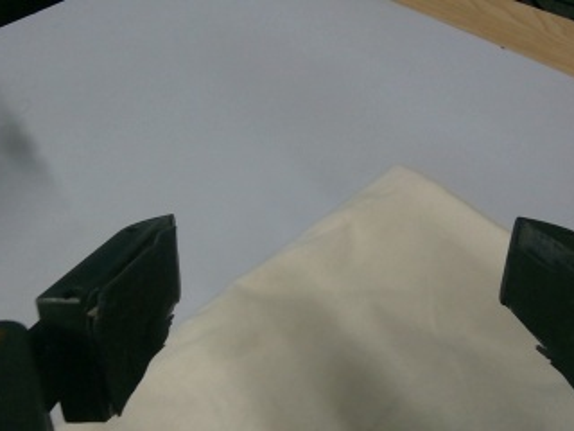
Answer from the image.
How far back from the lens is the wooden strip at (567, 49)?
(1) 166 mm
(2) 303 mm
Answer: (2) 303 mm
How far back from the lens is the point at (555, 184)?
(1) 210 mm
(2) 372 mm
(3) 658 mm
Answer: (1) 210 mm
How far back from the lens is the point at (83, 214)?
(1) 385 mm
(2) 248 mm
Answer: (2) 248 mm
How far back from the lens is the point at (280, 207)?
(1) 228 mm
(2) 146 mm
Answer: (1) 228 mm
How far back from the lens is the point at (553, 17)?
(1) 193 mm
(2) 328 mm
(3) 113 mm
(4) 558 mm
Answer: (2) 328 mm
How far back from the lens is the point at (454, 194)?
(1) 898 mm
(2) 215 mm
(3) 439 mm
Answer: (2) 215 mm
